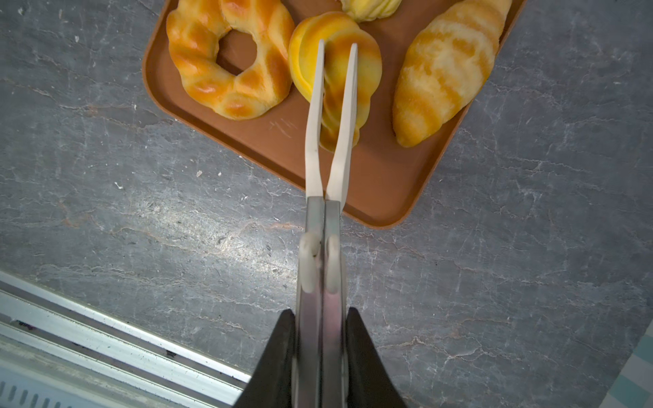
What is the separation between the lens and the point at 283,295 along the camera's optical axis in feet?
0.781

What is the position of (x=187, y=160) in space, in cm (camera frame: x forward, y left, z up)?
(21.7, 12.7, 3.1)

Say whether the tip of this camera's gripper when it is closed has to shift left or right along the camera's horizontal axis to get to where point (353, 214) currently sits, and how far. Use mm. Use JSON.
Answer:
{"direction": "right", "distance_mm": 33}

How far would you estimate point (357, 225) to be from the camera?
0.235m

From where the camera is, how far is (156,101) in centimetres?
19.7

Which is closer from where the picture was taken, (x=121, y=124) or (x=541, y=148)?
(x=121, y=124)

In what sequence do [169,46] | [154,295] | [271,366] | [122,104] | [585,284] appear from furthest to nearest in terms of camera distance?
[585,284]
[154,295]
[122,104]
[169,46]
[271,366]

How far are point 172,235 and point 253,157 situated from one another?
108mm

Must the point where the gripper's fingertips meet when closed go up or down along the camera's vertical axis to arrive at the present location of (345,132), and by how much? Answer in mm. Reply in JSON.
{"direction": "up", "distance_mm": 80}

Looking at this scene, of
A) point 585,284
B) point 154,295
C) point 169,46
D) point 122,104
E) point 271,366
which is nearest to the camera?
point 271,366

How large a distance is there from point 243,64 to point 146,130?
107mm

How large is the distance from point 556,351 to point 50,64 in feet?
1.934

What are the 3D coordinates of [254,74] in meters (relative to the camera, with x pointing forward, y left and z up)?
(0.187, 0.054, 0.093)

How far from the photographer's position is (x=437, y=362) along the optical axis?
0.259 meters

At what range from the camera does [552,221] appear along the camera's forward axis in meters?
0.249

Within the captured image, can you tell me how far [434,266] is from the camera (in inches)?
9.67

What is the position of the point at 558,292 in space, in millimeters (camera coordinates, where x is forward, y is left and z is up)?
(259, -270, -103)

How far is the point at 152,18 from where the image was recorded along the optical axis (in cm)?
20.3

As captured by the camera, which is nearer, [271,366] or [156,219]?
[271,366]

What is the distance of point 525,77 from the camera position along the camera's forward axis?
0.229 m

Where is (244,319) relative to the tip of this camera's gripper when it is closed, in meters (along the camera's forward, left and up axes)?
(0.144, 0.079, -0.071)

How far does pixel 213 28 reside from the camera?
0.186 meters

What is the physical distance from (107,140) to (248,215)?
0.469 ft

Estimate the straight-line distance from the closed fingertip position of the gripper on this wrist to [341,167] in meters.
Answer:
0.064

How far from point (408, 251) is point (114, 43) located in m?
0.333

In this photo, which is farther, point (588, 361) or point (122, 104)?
point (588, 361)

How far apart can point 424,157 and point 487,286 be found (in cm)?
15.5
